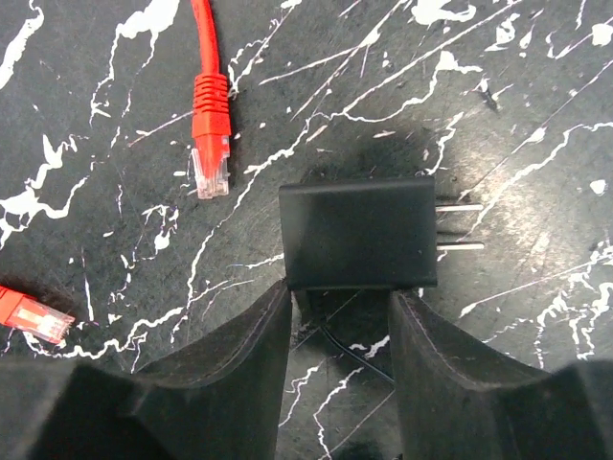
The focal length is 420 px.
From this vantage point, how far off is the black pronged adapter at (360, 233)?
125 millimetres

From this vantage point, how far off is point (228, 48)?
154 millimetres

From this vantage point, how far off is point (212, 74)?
150 millimetres

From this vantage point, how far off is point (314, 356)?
165 millimetres

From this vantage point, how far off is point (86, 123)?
171 millimetres

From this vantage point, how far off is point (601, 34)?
125 millimetres

